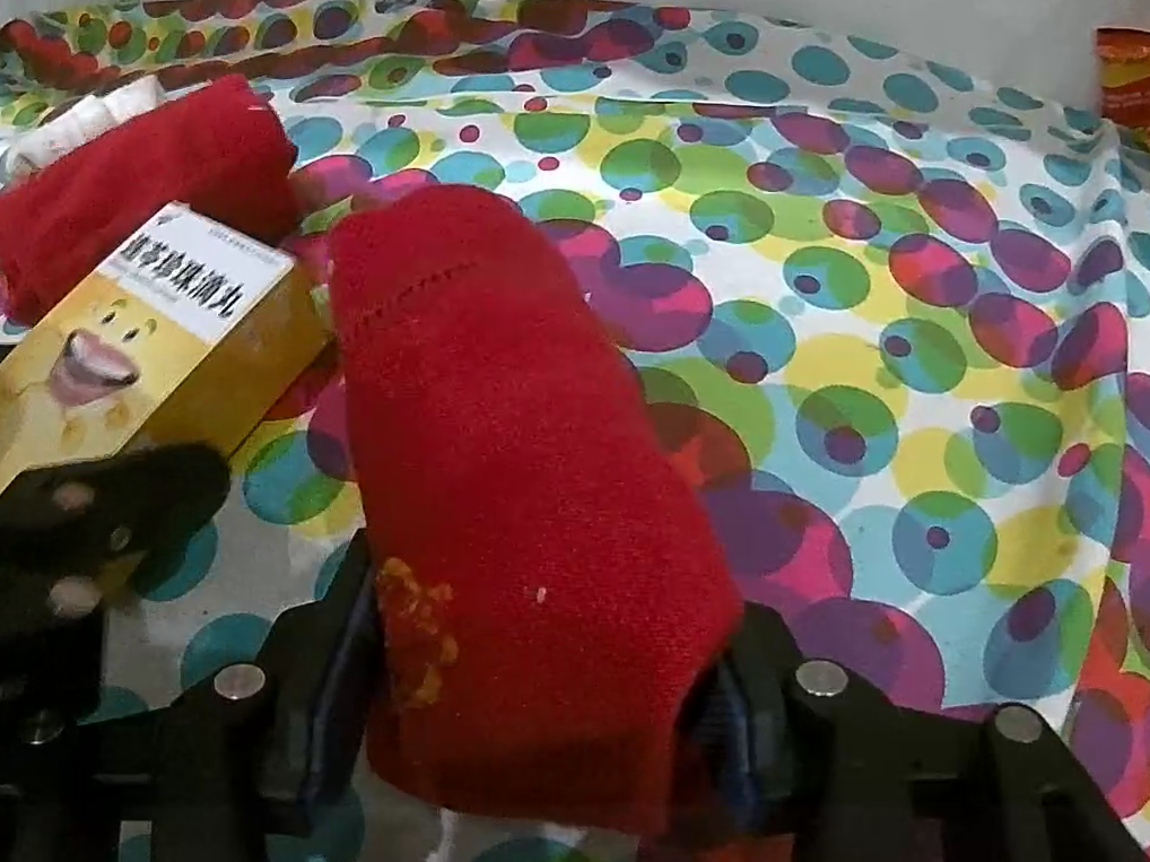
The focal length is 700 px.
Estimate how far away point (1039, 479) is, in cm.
12.2
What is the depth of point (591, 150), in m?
0.213
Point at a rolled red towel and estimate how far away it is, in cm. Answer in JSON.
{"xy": [529, 440], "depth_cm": 9.1}
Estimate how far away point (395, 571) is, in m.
0.091
